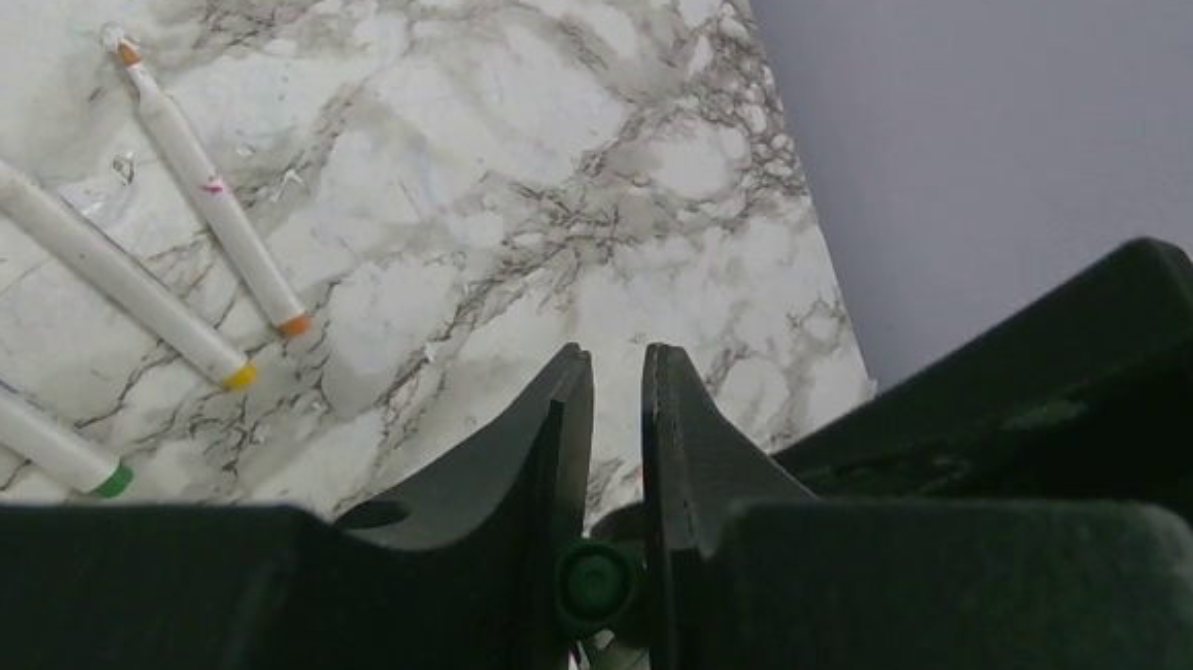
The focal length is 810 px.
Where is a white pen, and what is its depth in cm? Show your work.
Location: (209, 190)
Edges: (106, 28), (298, 333)
Span in pixels = √((298 - 106)² + (333 - 28)²) = 360 px
Actual span ≈ 12.0 cm
Depth = focal length · actual span / span in pixels = 810 · 12.0 / 360 = 27.0 cm
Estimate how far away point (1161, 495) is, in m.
0.14
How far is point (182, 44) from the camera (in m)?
0.29
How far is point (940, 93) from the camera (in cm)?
59.9
